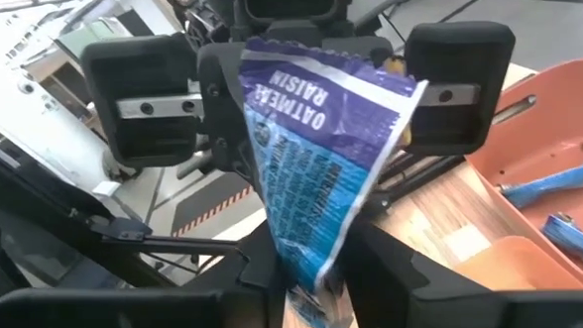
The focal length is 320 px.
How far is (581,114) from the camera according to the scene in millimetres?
422

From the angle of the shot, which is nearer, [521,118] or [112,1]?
[521,118]

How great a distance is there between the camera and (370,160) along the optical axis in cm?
6.4

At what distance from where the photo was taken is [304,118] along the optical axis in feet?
0.227

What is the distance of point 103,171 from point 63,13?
6.162 ft

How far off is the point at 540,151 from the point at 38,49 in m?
4.521

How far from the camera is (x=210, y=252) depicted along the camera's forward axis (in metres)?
0.529

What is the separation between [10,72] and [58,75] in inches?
16.67

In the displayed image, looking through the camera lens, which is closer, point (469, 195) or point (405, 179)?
point (469, 195)

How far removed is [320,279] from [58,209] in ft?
1.653

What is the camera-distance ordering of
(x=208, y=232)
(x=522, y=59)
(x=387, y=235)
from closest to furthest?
(x=387, y=235) < (x=522, y=59) < (x=208, y=232)

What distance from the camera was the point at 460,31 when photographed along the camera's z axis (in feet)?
0.471

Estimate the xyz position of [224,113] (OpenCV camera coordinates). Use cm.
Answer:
(-3.1, -2.4, 14.9)

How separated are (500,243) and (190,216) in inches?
99.12

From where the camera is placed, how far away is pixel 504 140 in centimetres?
44.8

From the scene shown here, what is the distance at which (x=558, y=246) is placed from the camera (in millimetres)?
357

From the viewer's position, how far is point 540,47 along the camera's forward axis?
1.843 m

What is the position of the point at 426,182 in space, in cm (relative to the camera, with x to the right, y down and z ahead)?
(22.2, 3.1, 53.3)

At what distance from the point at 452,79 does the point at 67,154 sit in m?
4.325

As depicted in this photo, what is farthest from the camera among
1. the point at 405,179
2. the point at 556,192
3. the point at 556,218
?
the point at 405,179

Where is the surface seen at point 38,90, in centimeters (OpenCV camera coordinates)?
(-278.5, -80.6, 343.1)

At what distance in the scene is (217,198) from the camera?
2.596 meters

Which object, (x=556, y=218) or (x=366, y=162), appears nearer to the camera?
(x=366, y=162)
